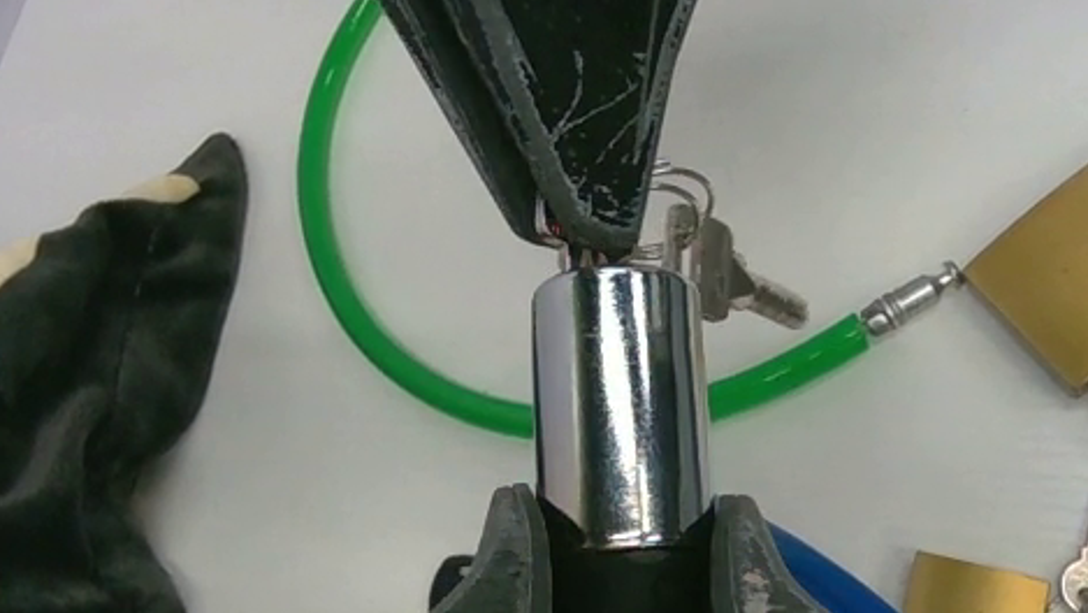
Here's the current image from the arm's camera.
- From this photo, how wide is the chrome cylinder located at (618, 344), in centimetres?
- 2.3 centimetres
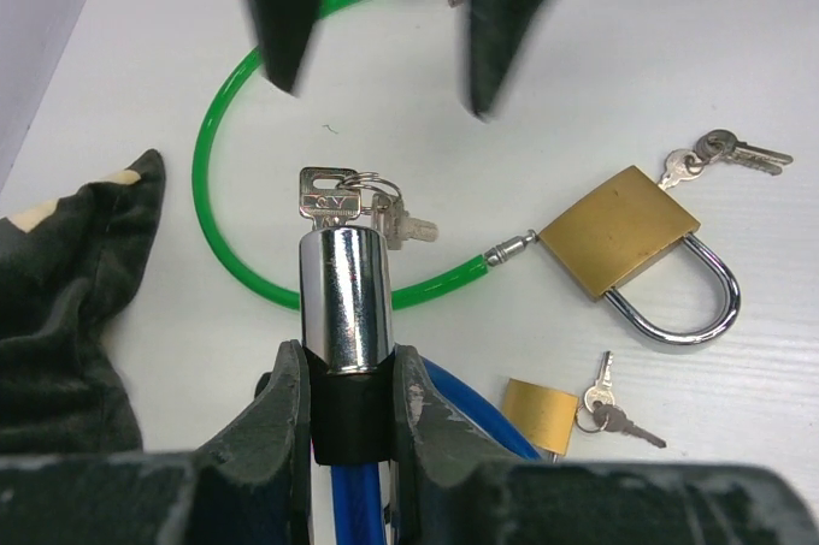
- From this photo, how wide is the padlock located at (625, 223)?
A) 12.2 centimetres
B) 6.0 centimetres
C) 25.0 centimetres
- B) 6.0 centimetres
